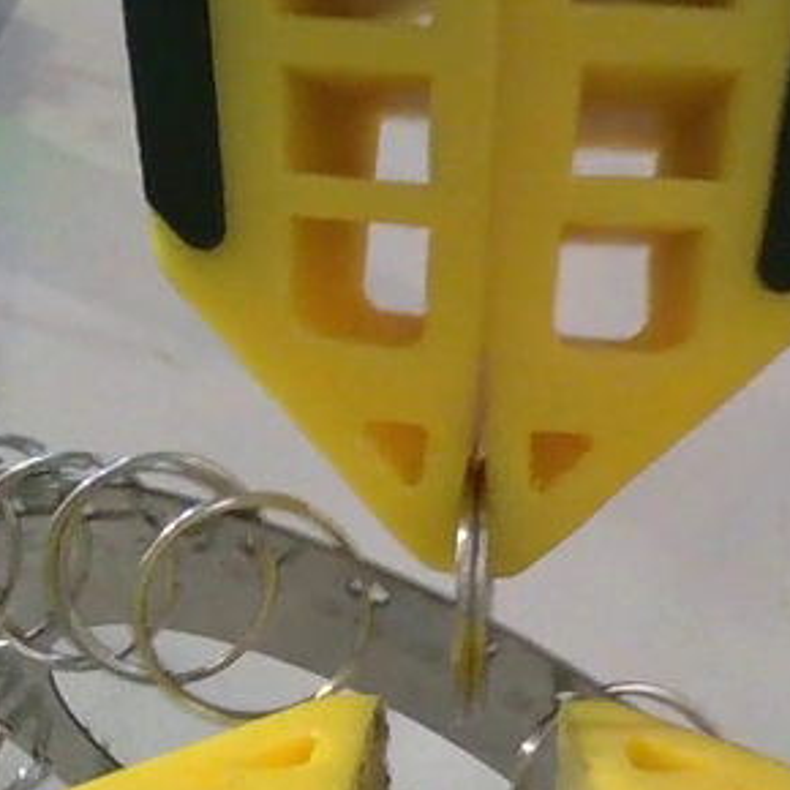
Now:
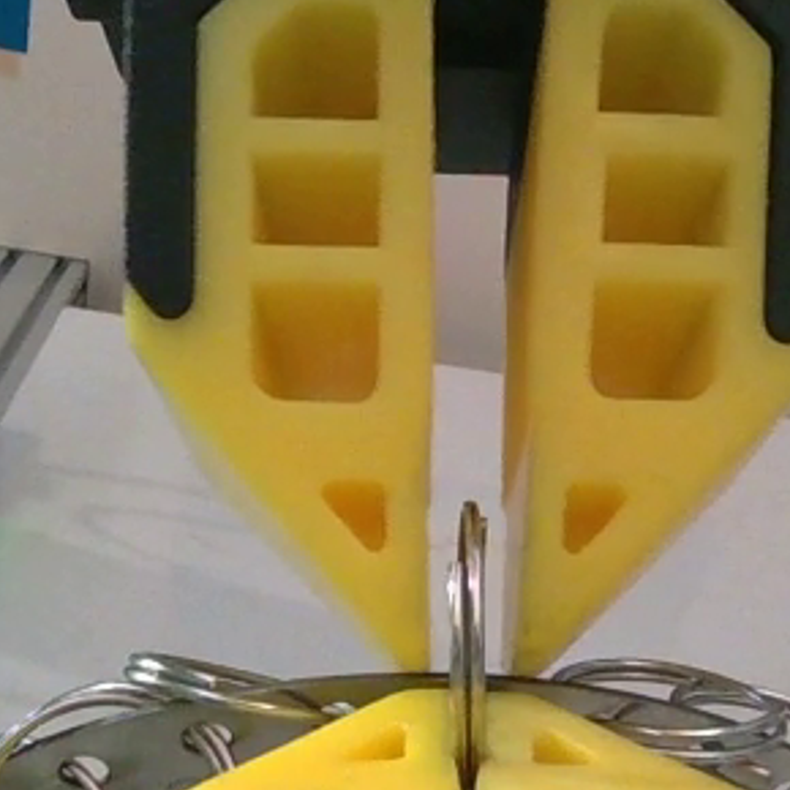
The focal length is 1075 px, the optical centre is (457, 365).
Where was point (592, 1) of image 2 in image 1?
moved
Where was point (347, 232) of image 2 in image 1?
moved
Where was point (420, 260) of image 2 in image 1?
moved
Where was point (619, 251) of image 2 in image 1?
moved
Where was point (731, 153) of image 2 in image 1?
moved
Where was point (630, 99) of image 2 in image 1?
moved
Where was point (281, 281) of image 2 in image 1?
moved
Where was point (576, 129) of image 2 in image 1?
moved
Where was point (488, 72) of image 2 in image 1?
moved
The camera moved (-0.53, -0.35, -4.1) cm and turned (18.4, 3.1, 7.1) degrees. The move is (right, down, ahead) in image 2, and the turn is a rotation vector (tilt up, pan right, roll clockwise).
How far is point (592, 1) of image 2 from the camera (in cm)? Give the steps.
In image 1: it moved, so can't triangulate
Estimated depth: about 9.0 cm
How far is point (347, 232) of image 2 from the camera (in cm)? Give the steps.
In image 1: it moved, so can't triangulate
Estimated depth: about 9.5 cm
